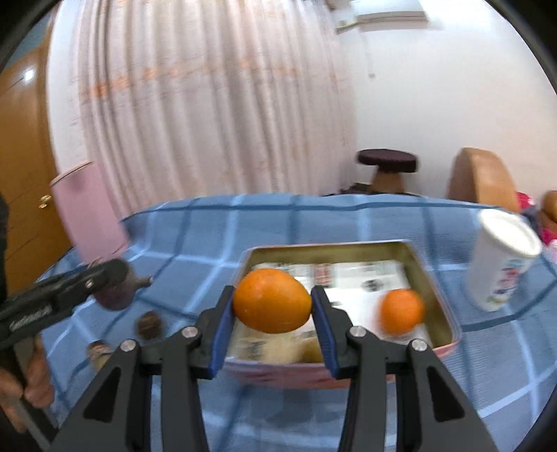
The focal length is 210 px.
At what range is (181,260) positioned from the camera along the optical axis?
33.7cm

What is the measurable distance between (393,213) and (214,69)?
1.308 metres

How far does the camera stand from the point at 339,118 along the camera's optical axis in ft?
6.194

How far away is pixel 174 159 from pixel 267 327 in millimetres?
1150

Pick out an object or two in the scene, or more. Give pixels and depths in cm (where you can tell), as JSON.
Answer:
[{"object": "stool", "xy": [386, 167], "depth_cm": 164.3}, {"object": "tall pink container", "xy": [89, 212], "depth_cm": 31.5}, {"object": "white cup", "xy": [501, 264]}, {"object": "tin", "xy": [442, 306], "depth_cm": 13.6}]

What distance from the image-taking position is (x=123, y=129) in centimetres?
74.7

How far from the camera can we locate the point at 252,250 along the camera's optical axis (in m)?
0.253

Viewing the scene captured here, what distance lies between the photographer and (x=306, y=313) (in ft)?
0.332

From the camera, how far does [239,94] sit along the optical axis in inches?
43.95

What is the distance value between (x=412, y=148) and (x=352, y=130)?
0.714 m

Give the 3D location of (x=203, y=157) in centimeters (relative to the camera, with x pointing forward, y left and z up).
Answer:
(115.2, 40.5, 47.5)

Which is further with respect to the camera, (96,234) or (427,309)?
(96,234)

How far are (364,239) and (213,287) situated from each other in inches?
8.57

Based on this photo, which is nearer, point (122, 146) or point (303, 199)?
point (303, 199)

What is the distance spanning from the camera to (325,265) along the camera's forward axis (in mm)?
260

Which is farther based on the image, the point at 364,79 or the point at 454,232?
the point at 364,79

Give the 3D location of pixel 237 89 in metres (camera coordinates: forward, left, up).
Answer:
(1.098, 0.218, 0.937)

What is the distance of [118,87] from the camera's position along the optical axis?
62.9cm
